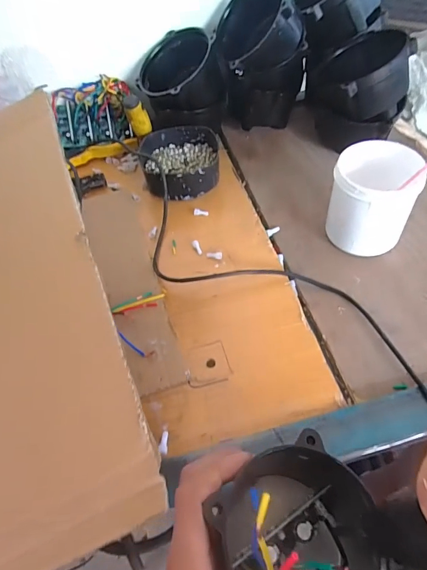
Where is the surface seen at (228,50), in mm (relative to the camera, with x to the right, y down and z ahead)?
(24, -377, 604)

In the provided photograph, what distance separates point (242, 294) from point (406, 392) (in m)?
0.201

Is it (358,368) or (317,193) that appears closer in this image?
(358,368)

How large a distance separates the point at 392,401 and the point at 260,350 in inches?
5.39

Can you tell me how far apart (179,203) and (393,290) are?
315mm

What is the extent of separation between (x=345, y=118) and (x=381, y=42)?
0.358 ft

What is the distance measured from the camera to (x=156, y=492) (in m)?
0.192

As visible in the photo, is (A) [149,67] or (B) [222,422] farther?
(A) [149,67]

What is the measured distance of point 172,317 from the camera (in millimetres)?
440

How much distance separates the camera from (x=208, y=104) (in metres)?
0.604

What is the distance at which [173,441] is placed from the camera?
1.172ft

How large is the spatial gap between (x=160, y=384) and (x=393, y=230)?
0.330 meters

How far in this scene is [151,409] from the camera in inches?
14.87

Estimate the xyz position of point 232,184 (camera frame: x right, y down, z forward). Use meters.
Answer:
(0.030, -0.156, 0.581)

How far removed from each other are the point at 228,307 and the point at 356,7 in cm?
48.4

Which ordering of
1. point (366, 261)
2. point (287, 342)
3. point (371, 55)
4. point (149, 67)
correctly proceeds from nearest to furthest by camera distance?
point (287, 342) < point (366, 261) < point (371, 55) < point (149, 67)

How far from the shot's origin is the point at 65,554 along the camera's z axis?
19.0 cm

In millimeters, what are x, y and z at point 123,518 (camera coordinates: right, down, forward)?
(-45, 118, 189)

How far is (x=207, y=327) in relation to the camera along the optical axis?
43.2cm

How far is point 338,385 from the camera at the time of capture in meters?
0.380

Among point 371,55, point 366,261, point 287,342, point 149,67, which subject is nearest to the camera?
point 287,342

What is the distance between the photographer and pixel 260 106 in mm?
609
